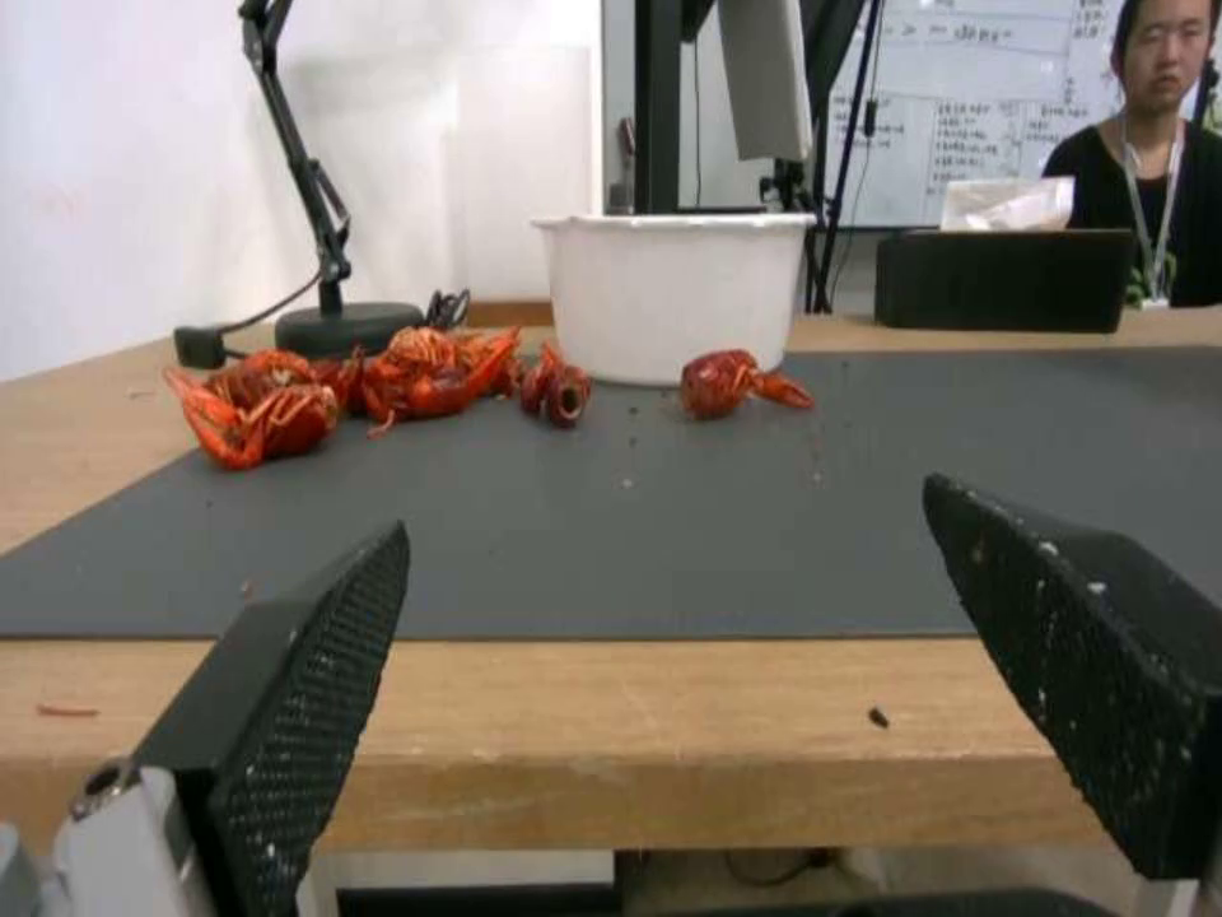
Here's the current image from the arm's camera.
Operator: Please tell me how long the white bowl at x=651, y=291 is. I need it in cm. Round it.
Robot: Roughly 18 cm
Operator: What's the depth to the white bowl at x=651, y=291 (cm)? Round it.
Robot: Roughly 43 cm
